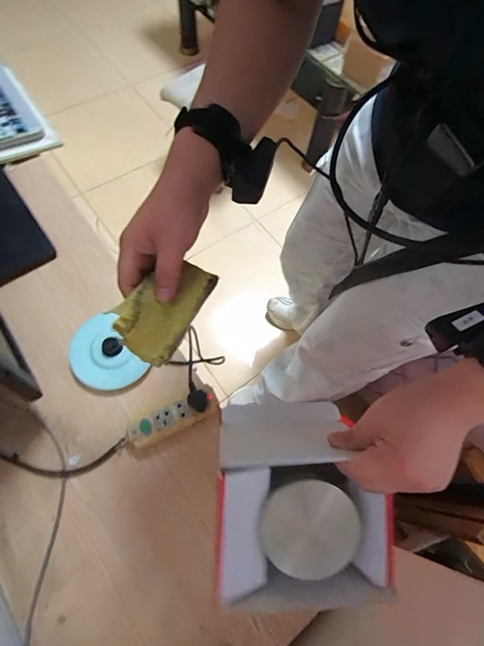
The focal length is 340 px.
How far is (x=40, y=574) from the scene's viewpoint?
50.3 centimetres

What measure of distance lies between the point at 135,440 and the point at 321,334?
0.372 m

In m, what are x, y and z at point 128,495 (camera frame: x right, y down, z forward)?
(-0.183, 0.277, 0.548)

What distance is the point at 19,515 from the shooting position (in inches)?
20.71

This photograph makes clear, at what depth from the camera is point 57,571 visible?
50.6 centimetres

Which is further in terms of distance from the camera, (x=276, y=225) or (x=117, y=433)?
(x=276, y=225)

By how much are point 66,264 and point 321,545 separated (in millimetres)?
700

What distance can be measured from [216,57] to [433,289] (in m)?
0.359

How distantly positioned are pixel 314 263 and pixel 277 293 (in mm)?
704

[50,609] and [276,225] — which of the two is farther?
[276,225]

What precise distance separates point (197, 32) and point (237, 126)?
2.069m

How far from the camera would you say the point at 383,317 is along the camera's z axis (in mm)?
487

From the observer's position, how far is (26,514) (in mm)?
526

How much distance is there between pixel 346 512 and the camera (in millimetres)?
319

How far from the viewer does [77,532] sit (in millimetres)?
524

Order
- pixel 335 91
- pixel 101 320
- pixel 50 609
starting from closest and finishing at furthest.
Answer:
1. pixel 50 609
2. pixel 101 320
3. pixel 335 91

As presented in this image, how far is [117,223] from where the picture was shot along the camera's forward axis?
1.447m

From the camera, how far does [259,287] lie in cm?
142.1

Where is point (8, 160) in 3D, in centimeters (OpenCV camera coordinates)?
(-58.4, -40.6, 85.1)

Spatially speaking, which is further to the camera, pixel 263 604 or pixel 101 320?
pixel 101 320

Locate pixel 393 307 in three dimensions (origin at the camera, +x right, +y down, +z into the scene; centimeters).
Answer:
(21.0, -2.1, 47.0)

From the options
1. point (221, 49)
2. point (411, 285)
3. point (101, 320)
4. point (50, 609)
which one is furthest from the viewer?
point (101, 320)

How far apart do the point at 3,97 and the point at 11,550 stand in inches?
40.99
